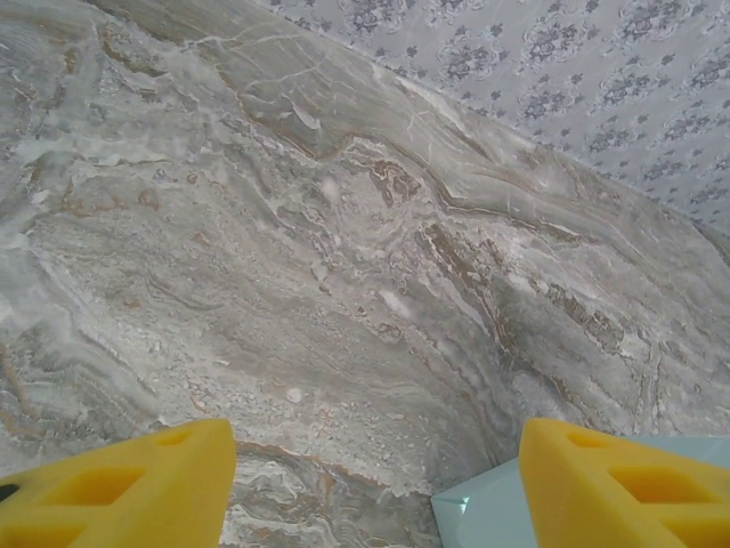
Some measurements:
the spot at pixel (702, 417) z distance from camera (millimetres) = 532
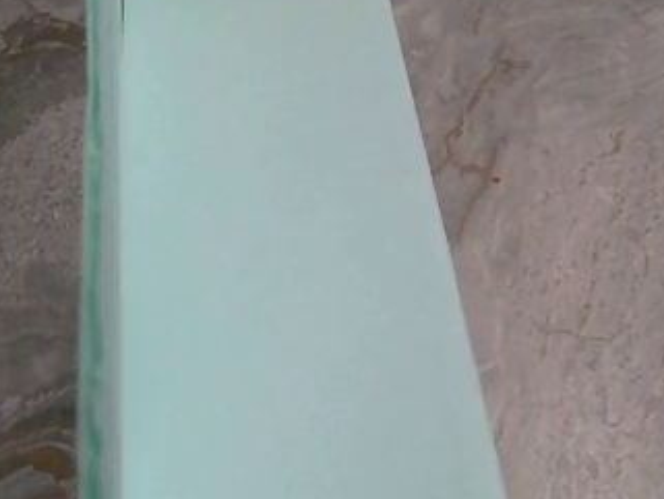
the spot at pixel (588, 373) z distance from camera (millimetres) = 237
